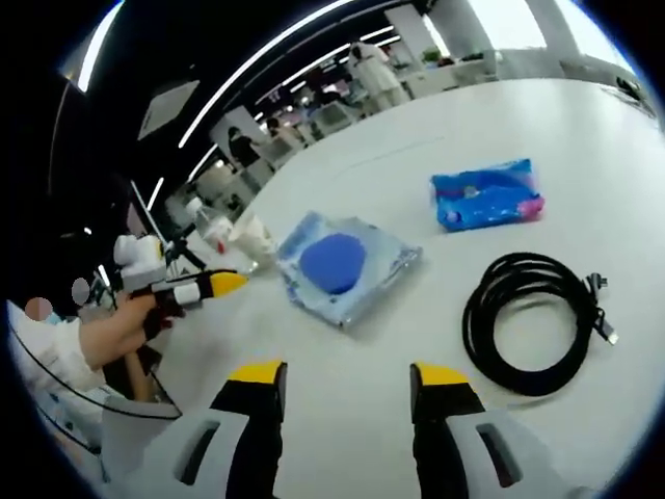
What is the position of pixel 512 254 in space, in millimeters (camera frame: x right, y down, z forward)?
(140, -4, 142)

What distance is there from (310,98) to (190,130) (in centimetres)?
269.4

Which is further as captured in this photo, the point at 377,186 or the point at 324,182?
the point at 324,182

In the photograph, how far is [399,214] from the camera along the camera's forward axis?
27.6 centimetres

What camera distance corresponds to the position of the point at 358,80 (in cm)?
202.2

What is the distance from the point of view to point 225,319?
337 millimetres

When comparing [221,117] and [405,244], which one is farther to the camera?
[221,117]

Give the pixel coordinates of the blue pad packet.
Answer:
[338, 263]

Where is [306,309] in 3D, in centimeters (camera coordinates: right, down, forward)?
(-4.2, 5.8, 24.5)

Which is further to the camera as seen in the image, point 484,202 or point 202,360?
point 202,360

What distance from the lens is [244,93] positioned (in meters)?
3.017

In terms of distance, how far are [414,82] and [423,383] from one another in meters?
3.268

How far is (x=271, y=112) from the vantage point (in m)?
2.817

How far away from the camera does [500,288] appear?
0.131 meters

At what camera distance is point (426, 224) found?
9.42 inches

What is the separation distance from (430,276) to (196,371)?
0.393 metres

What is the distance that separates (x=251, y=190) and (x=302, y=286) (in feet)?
13.114

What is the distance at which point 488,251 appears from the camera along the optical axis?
0.564 ft
